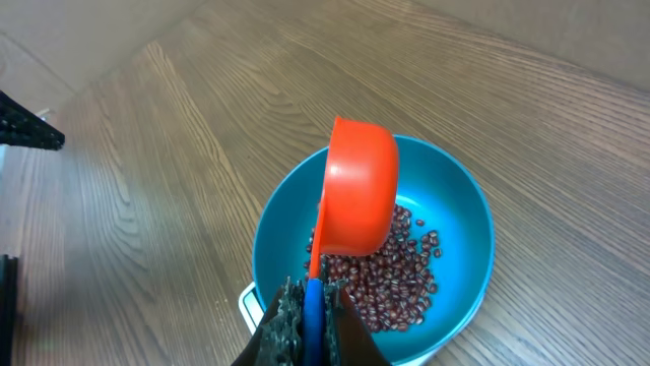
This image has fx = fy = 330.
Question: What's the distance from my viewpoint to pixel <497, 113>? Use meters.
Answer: 0.358 meters

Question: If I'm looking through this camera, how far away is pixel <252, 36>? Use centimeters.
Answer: 63.7 centimeters

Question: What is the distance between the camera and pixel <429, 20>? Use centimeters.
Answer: 48.1 centimeters

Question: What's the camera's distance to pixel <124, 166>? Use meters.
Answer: 0.557 meters

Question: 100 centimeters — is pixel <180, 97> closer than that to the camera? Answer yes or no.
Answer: yes

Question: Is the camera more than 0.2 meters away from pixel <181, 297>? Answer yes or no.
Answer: yes

